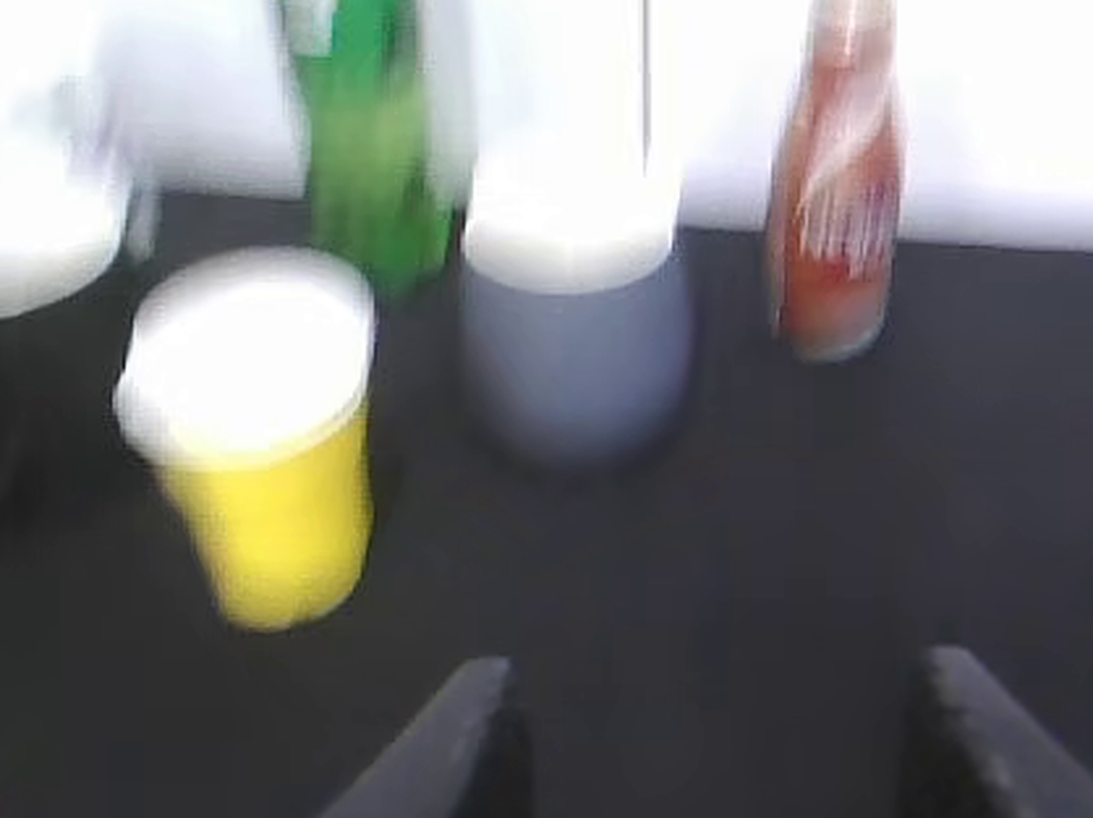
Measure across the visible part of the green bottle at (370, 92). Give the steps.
Physical size ~ 4.7 cm
Opposite edges: (305, 101), (424, 86)
Apparent size = sqrt((424 - 305)**2 + (101 - 86)**2) = 120 px
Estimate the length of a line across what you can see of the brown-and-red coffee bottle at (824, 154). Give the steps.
Physical size ~ 4.8 cm
Opposite edges: (780, 149), (900, 163)
Apparent size = sqrt((900 - 780)**2 + (163 - 149)**2) = 121 px
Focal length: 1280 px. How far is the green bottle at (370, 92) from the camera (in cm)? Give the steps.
Distance from the camera = focal length * physical size / apparent size = 1280 * 4.7 / 120 = 50.1 cm
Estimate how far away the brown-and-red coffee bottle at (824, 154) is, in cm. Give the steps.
Distance from the camera = focal length * physical size / apparent size = 1280 * 4.8 / 121 = 50.8 cm
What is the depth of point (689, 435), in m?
0.450
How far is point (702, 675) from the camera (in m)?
0.369
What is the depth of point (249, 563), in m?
0.370
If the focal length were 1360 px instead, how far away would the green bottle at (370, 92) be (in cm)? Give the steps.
Distance from the camera = focal length * physical size / apparent size = 1360 * 4.7 / 120 = 53.3 cm
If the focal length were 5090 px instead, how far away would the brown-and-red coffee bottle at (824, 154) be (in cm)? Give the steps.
Distance from the camera = focal length * physical size / apparent size = 5090 * 4.8 / 121 = 201.9 cm
